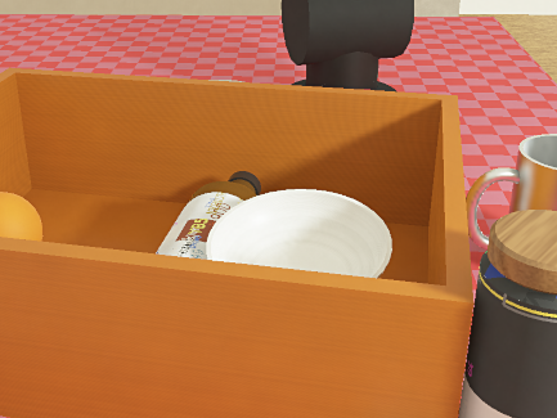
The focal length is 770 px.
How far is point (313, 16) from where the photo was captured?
0.79m

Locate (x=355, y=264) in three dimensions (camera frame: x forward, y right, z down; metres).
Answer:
(0.516, 0.051, 0.036)

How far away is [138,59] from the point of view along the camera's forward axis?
112.5cm

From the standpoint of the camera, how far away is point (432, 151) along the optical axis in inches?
25.51

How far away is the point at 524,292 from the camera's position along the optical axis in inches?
14.14

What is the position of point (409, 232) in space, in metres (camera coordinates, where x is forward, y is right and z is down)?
(0.672, 0.113, 0.020)

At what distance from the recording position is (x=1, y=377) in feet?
1.49

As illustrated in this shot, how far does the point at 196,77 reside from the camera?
105.2 centimetres

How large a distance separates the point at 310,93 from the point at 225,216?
0.17 m

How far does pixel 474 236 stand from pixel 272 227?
16.6 centimetres

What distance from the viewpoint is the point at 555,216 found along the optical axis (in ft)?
1.27

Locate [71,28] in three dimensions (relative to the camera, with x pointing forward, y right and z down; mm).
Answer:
(1281, -350, -304)

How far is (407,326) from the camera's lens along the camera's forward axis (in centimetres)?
38.7

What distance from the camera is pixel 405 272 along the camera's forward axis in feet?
2.02
